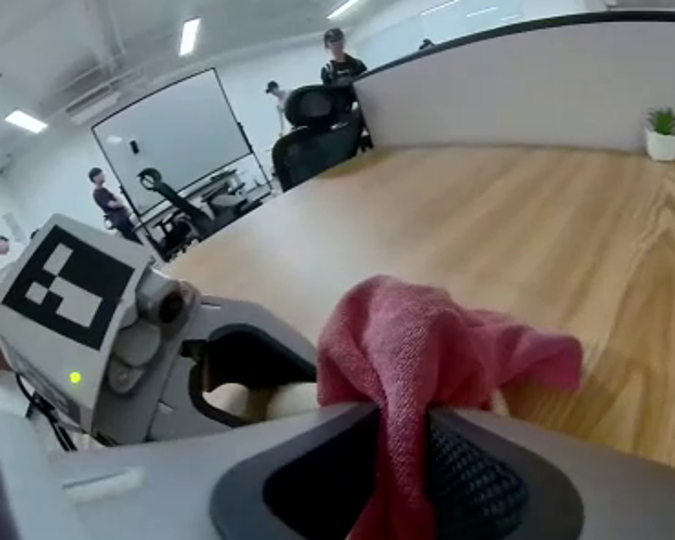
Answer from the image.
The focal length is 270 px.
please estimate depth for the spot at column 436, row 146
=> 66 cm
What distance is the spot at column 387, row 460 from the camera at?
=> 9 cm
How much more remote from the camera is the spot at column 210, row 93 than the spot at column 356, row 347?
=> 217 cm
